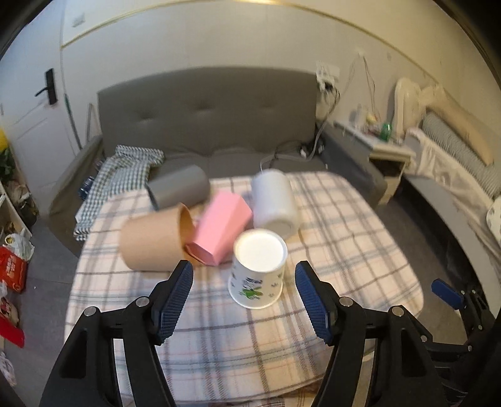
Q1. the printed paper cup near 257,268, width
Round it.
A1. Probably around 5 cm.

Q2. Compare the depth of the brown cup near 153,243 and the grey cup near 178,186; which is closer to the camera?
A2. It's the brown cup.

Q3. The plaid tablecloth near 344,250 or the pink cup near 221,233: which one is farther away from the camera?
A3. I'd go with the plaid tablecloth.

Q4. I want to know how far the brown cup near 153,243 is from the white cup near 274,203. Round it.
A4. It comes to 17 cm.

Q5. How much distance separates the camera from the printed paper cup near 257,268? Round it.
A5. Maybe 17 cm.

